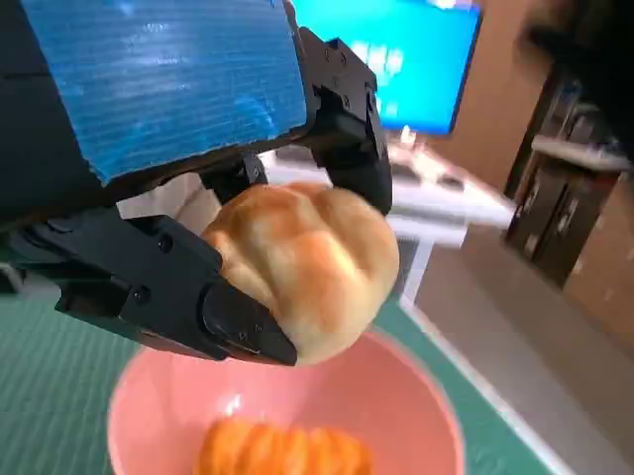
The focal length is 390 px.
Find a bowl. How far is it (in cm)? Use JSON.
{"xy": [416, 397], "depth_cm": 24.3}
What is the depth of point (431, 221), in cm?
103.4
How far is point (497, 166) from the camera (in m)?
2.72
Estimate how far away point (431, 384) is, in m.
0.24
